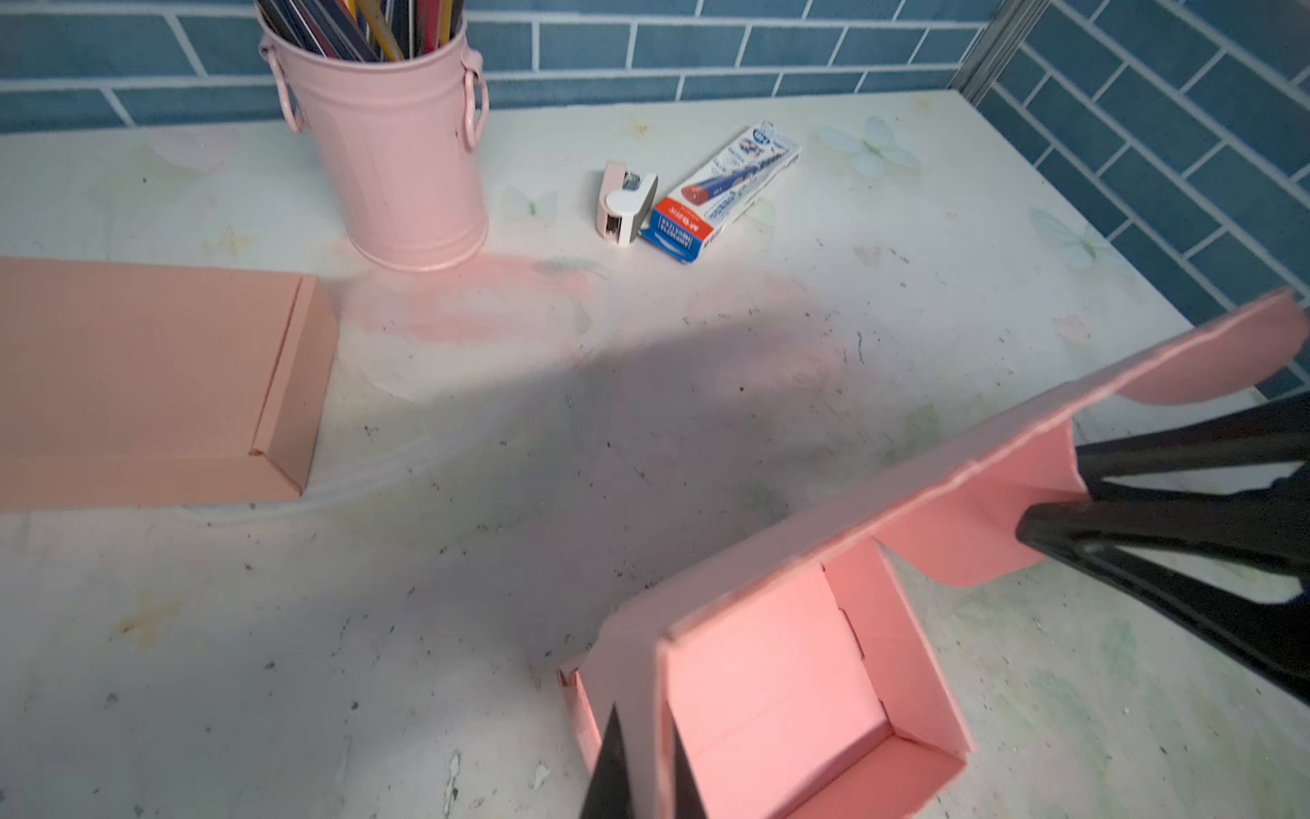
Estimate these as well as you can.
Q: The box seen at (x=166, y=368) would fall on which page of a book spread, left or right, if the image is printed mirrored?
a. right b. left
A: a
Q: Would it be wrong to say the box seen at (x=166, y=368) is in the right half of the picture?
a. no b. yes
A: b
